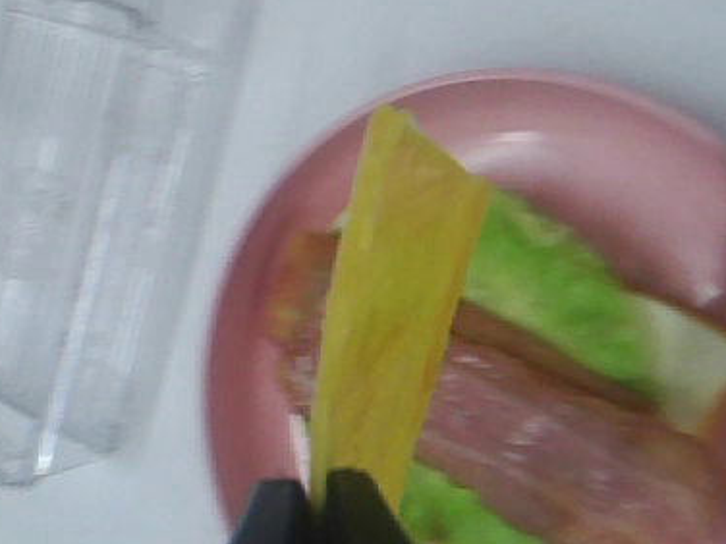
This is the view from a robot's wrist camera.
pixel <60, 47> farther than pixel <676, 33> by: 11 centimeters
deeper object, pixel <414, 31> vs pixel <586, 251>: Pixel <414, 31>
nearer to lens (pixel <574, 182> / pixel <35, 533>): Pixel <574, 182>
distance from camera to pixel <60, 355>: 40 centimeters
estimated 3D distance, pixel <676, 33> to pixel <586, 251>: 8 centimeters
